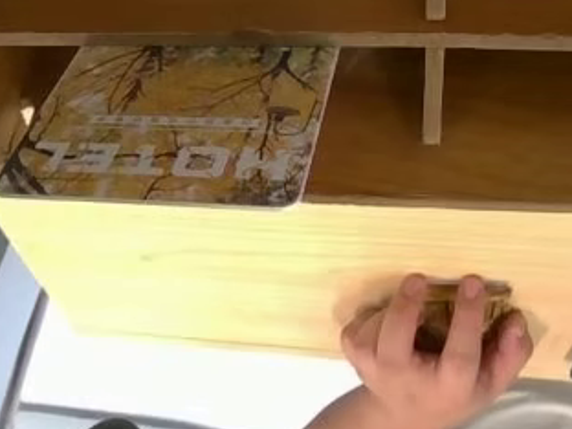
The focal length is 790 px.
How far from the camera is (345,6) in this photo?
16.5 cm

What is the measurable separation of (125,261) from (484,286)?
9.16 inches

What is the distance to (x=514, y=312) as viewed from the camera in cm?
52.8

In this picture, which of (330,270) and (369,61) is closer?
(369,61)

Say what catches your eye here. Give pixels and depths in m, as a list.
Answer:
- small card (448, 312): 0.530 m

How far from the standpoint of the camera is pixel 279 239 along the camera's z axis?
485 millimetres

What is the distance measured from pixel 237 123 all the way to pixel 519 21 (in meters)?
0.058

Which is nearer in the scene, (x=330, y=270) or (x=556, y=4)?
(x=556, y=4)

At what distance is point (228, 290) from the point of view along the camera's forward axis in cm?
54.5

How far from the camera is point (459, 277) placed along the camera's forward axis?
504mm

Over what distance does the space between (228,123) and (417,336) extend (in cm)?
42.3

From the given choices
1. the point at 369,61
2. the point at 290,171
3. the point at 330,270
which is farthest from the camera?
the point at 330,270

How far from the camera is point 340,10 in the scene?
0.542ft

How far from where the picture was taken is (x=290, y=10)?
0.167 meters

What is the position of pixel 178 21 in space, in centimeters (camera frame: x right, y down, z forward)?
(-2.3, -4.0, 16.8)

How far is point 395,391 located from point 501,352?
7.5 centimetres

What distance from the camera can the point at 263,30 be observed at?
164 mm

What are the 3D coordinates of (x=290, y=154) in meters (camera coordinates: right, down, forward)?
(0.000, -0.010, 0.138)
